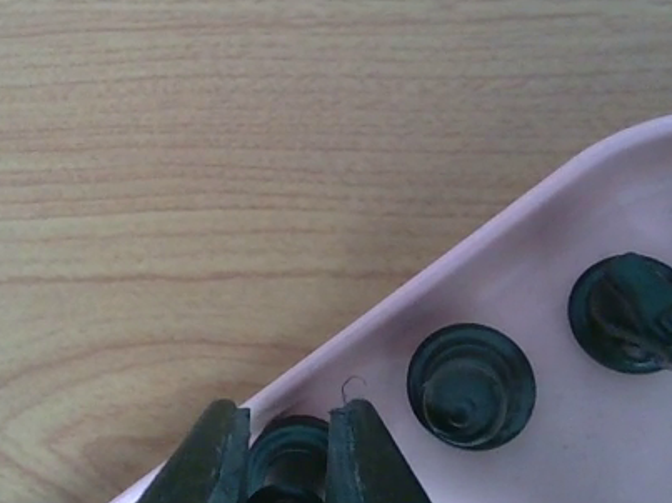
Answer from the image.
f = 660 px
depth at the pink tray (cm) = 9.7
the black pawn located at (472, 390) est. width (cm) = 1.9
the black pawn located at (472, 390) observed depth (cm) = 7.7
